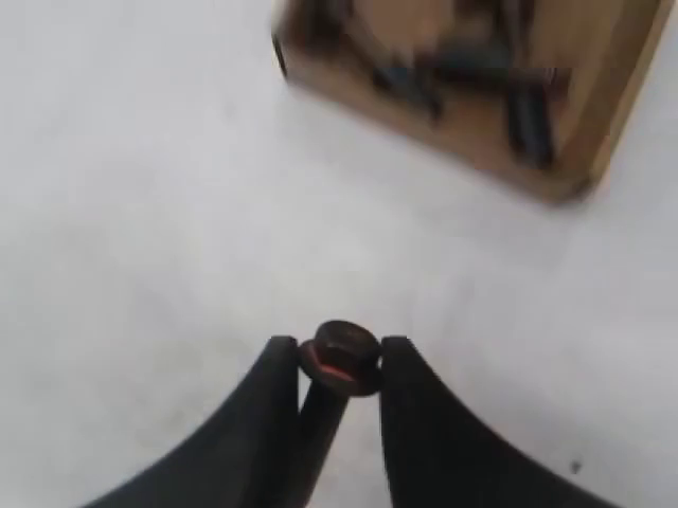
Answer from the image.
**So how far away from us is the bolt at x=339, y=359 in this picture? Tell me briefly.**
Somewhere near 11.4 centimetres.

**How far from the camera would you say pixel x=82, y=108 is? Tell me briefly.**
26.0 centimetres, roughly.

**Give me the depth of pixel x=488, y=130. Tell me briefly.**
25.3 centimetres or so.

